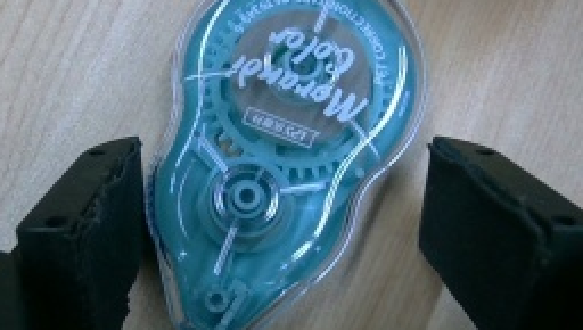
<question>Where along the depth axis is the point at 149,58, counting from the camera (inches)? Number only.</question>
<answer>4.4</answer>
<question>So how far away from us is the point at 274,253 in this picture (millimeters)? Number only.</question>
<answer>87</answer>
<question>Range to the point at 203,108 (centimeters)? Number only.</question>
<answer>9.1</answer>
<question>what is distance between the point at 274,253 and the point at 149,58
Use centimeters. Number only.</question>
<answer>5.6</answer>
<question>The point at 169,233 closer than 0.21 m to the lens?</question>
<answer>Yes</answer>
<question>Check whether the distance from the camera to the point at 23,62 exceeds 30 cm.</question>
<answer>No</answer>
